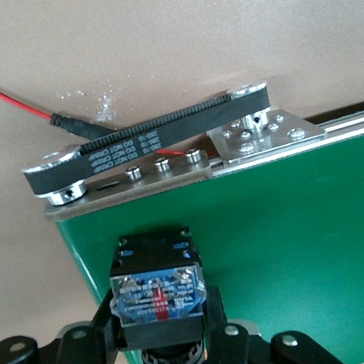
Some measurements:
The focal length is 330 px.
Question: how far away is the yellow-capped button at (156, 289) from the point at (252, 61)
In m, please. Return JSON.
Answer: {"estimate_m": 0.14}

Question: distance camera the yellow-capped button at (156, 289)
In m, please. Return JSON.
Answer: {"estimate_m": 0.12}

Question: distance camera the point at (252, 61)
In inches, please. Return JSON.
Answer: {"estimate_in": 8}

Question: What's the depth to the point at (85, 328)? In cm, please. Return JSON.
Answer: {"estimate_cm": 12}

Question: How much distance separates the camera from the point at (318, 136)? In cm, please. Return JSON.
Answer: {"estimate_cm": 15}

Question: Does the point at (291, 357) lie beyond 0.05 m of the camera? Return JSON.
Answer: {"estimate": true}

